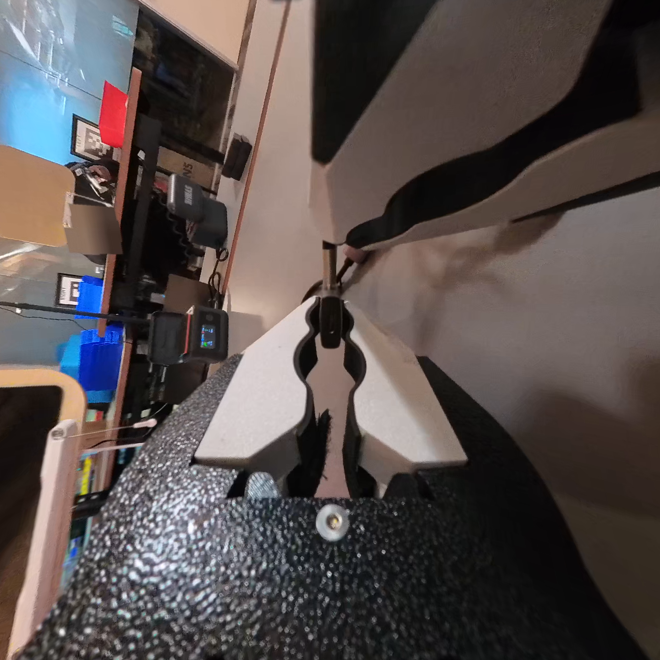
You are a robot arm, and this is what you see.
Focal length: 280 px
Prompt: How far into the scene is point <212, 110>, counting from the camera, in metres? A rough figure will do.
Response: Looks like 3.22 metres.

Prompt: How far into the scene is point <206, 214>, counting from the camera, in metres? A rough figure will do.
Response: Looks like 0.44 metres.

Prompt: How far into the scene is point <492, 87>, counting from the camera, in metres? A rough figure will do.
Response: Looks like 0.04 metres.

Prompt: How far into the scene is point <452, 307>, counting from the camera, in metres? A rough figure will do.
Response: Looks like 0.15 metres.

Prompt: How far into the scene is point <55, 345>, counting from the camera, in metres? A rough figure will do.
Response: Looks like 3.00 metres.

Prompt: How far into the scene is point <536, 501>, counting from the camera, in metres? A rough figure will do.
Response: Looks like 0.06 metres.

